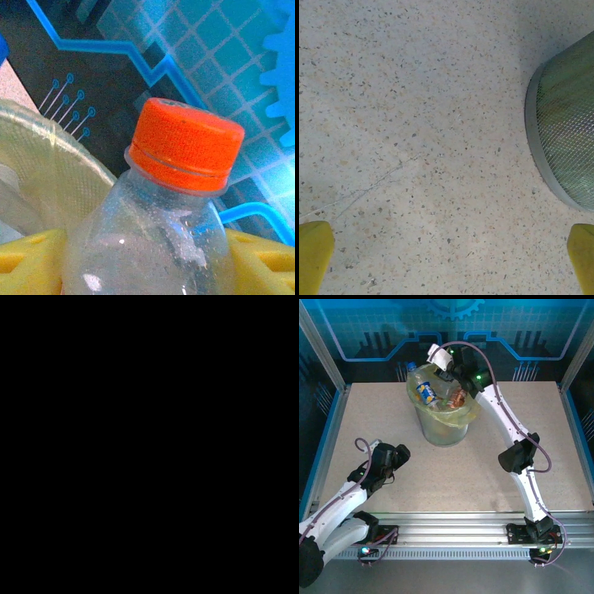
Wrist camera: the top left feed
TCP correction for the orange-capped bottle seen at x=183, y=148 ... 0.01 m to the right; 0.04 m up.
